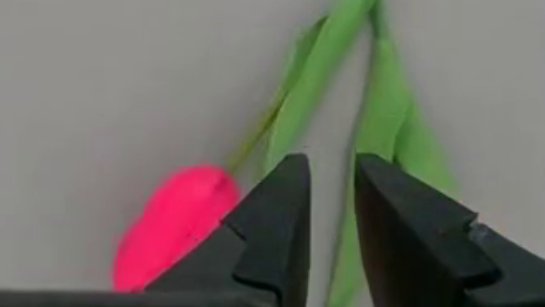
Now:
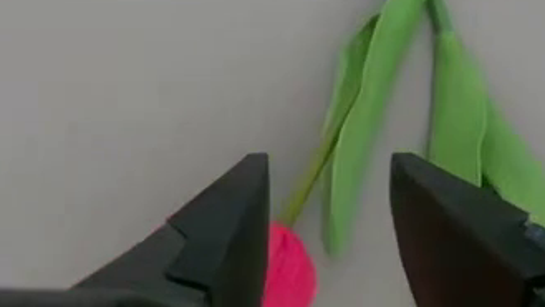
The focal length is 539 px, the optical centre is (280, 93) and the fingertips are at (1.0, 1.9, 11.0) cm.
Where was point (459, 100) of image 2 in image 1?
[387, 93]
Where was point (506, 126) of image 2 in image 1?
[421, 119]
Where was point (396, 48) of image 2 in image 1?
[339, 47]
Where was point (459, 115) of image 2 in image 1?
[385, 105]
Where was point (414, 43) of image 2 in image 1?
[355, 44]
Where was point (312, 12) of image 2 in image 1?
[274, 6]
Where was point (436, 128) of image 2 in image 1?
[365, 114]
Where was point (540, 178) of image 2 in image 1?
[441, 162]
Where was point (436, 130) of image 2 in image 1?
[365, 115]
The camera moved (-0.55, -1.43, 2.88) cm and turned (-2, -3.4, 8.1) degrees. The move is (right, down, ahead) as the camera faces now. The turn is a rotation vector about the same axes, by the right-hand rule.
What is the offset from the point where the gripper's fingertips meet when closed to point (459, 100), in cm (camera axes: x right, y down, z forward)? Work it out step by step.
Match in image 1: (387, 93)
Lens distortion: small
With the camera's turn undone = (387, 93) rotated by (2, 3.4, -8.1) degrees = (418, 57)
Parallax in y = 57 - 100 = -43 px
Pixels from centre = 57 - 93 = -36 px
Depth = (focal length * move down - pixels from centre * move ahead) / parallax = (539 * (-1.43) - (-36) * 2.88) / (-43) = (-770.77 - (-103.68)) / (-43) = -667.09 / (-43) = 15.5 cm
Right of the camera = (x - centre x) * depth / focal length = (459 - 280) * 15.5 / 539 = 5.1 cm
Down from the camera = (y - centre y) * depth / focal length = (100 - 93) * 15.5 / 539 = 0.2 cm
From the fingertips = (right, down, depth) - fingertips = (5.1, 0.2, 15.5) - (1.0, 1.9, 11.0) = (4.1, -1.7, 4.5) cm
Would closing now pinch that exact spot? no
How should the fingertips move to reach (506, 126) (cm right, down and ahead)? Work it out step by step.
Match in image 1: (421, 119)
Lens distortion: small
With the camera's turn undone = (421, 119) rotated by (2, 3.4, -8.1) degrees = (457, 78)
Parallax in x = 457 - 506 = -49 px
Pixels from centre = 457 - 280 = 177 px
Depth = (focal length * move right - pixels from centre * move ahead) / parallax = (539 * (-0.55) - 177 * 2.88) / (-49) = (-296.45 - 509.76) / (-49) = -806.21 / (-49) = 16.5 cm
Right of the camera = (x - centre x) * depth / focal length = (506 - 280) * 16.5 / 539 = 6.9 cm
Down from the camera = (y - centre y) * depth / focal length = (126 - 93) * 16.5 / 539 = 1.0 cm
From the fingertips = (right, down, depth) - fingertips = (6.9, 1.0, 16.5) - (1.0, 1.9, 11.0) = (5.9, -0.9, 5.5) cm
Would closing now pinch that exact spot? no
